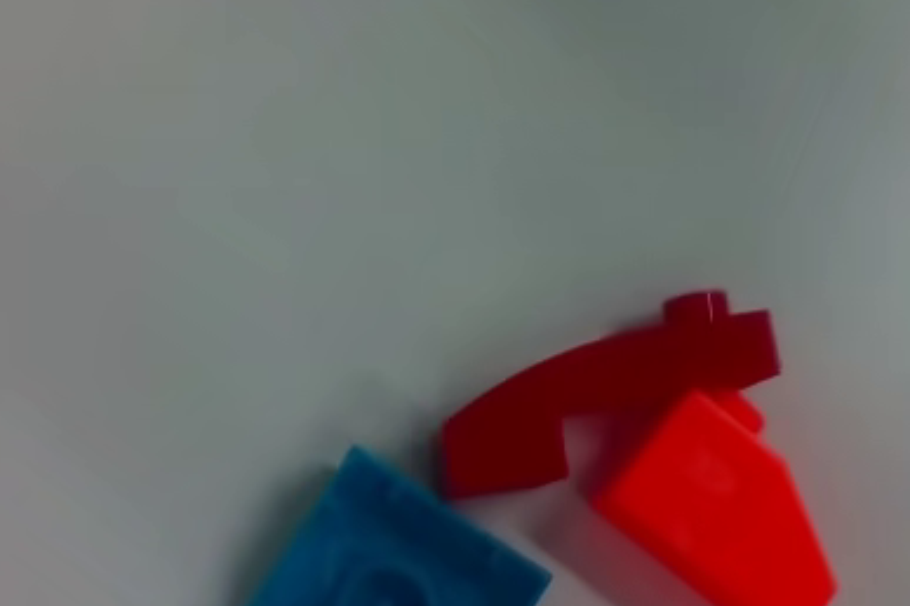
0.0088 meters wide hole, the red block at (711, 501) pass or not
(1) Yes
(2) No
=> 2
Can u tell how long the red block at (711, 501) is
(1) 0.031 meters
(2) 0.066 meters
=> 1
